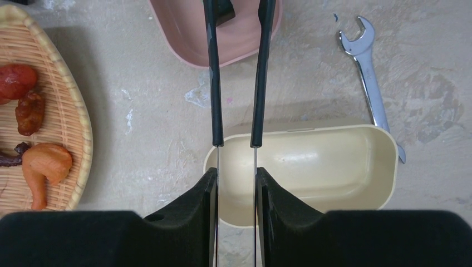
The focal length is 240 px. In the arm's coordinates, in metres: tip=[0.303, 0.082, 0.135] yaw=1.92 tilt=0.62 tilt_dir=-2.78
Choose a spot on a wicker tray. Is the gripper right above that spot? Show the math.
Wicker tray: at (26, 47)
Going straight down, the gripper lands at: (239, 140)
Offset right in the picture ~ -0.192 m
Offset up in the picture ~ 0.093 m
Picture right, in the arm's axes = (cos(yaw), sin(yaw)) = (cos(1.92), sin(1.92)) = (-0.342, 0.940)
Picture up, in the arm's axes = (-sin(yaw), cos(yaw)) = (-0.940, -0.342)
Move = offset right * picture right + offset up * picture up = -0.192 * (-0.342, 0.940) + 0.093 * (-0.940, -0.342) = (-0.022, -0.212) m
New position = tip + move = (0.303, 0.082) + (-0.022, -0.212) = (0.281, -0.130) m
Length of the move = sqrt((-0.022)**2 + (-0.212)**2) = 0.213 m
Lined up (within 0.02 m)? 0.213 >= 0.02, so no
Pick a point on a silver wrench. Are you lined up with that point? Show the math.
Silver wrench: at (358, 47)
Going straight down, the gripper lands at: (239, 140)
Offset right in the picture ~ 0.119 m
Offset up in the picture ~ 0.096 m
Picture right, in the arm's axes = (cos(yaw), sin(yaw)) = (cos(1.92), sin(1.92)) = (-0.342, 0.940)
Picture up, in the arm's axes = (-sin(yaw), cos(yaw)) = (-0.940, -0.342)
Move = offset right * picture right + offset up * picture up = 0.119 * (-0.342, 0.940) + 0.096 * (-0.940, -0.342) = (-0.131, 0.079) m
New position = tip + move = (0.303, 0.082) + (-0.131, 0.079) = (0.172, 0.161) m
Length of the move = sqrt((-0.131)**2 + 0.079**2) = 0.153 m
Lined up (within 0.02 m)? 0.153 >= 0.02, so no
